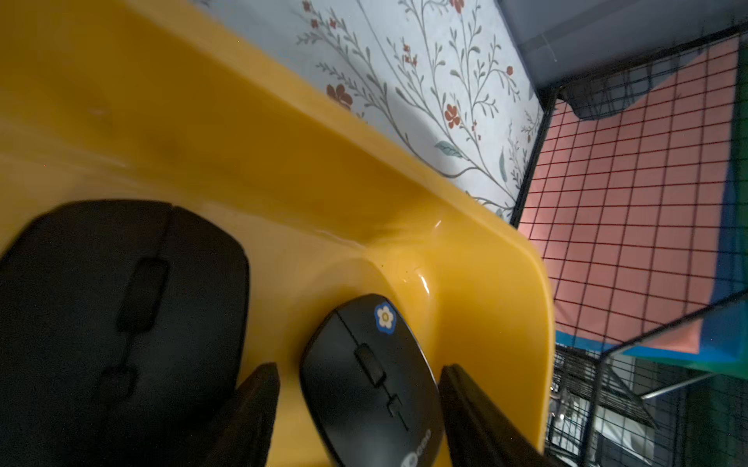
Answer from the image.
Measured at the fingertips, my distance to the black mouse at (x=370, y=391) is 14mm.
